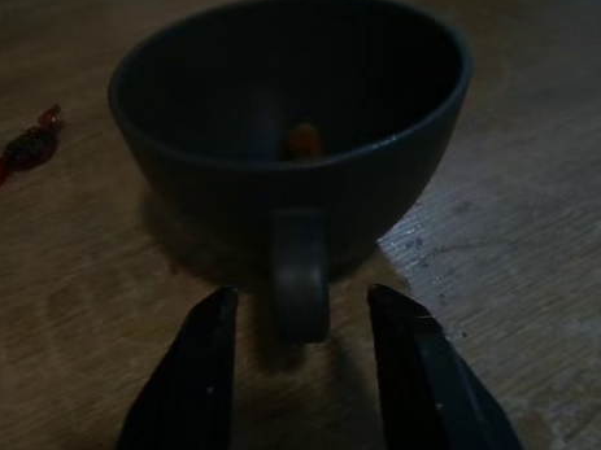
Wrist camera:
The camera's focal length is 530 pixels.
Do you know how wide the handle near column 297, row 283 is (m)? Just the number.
0.012
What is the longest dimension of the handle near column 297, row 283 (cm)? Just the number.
2.9
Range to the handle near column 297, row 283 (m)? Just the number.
0.106
